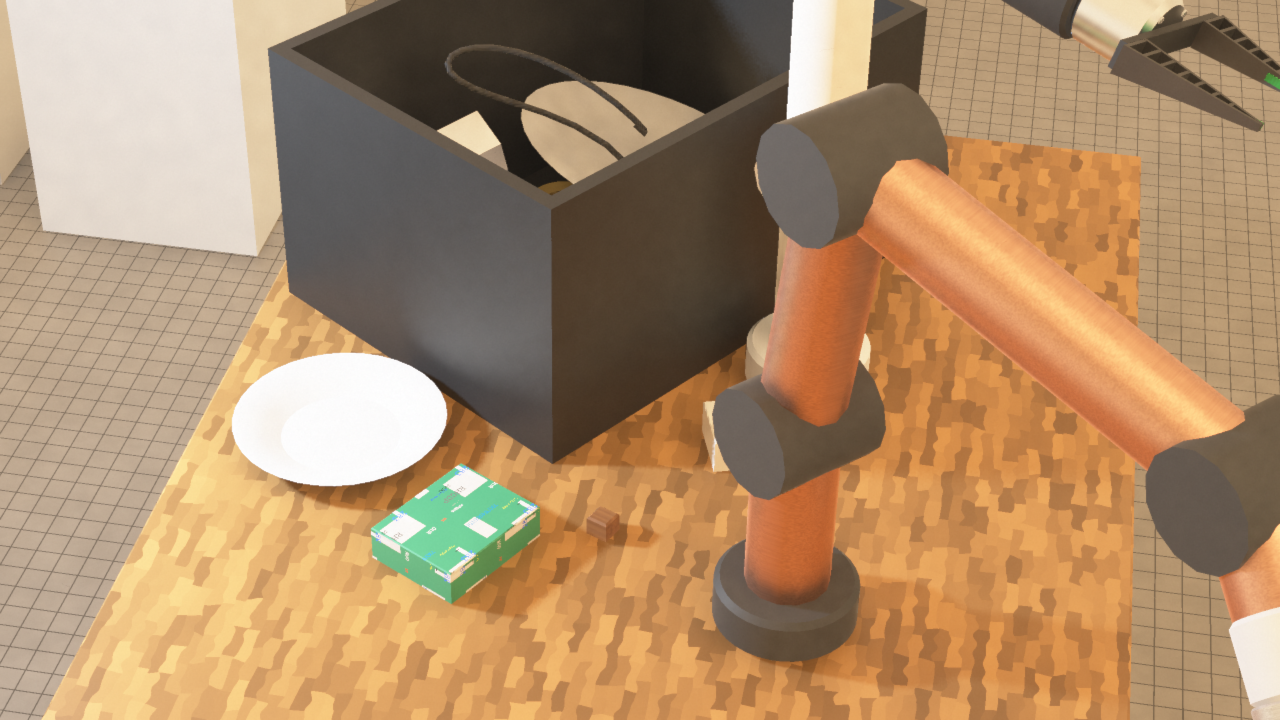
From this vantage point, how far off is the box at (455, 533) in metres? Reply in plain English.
The depth of the box at (455, 533) is 1.60 m.
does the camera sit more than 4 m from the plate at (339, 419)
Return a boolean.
False
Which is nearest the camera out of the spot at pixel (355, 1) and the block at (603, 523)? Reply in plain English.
Of the two, the spot at pixel (355, 1) and the block at (603, 523), the one nearest the camera is the block at (603, 523).
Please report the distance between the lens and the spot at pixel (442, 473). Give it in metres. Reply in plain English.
The spot at pixel (442, 473) lies at roughly 1.69 m from the camera.
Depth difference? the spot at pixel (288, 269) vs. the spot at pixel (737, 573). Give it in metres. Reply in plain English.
Compared with the spot at pixel (737, 573), the spot at pixel (288, 269) is farther from the lens by 0.29 m.
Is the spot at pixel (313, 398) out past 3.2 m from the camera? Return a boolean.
False
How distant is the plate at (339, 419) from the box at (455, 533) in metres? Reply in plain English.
The estimated distance from the plate at (339, 419) to the box at (455, 533) is 0.18 m.
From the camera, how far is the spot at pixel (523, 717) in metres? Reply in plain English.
The distance between the camera and the spot at pixel (523, 717) comes out to 1.50 m.
